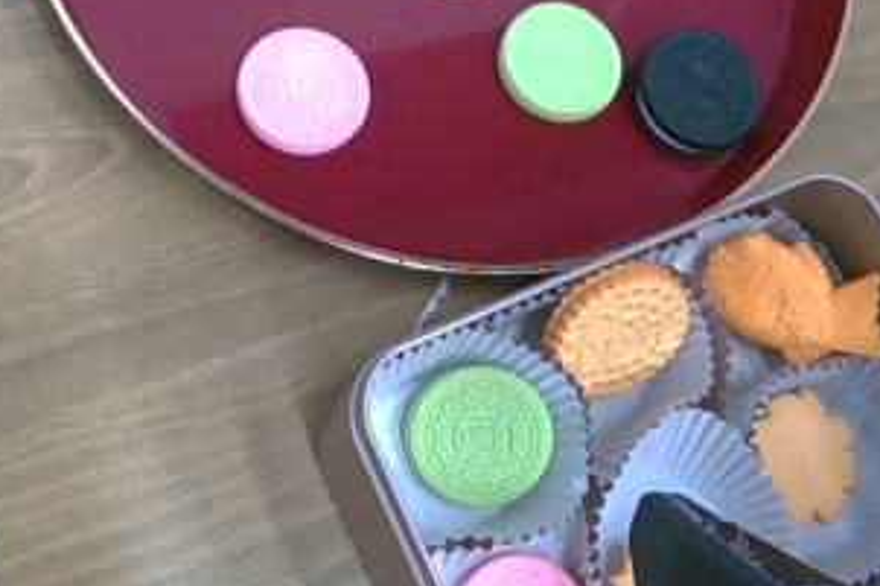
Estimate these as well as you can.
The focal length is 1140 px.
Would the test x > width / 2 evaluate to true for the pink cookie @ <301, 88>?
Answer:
no
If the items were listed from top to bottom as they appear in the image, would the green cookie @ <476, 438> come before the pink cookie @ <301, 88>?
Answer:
no
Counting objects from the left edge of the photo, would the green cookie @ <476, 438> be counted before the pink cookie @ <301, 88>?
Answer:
no
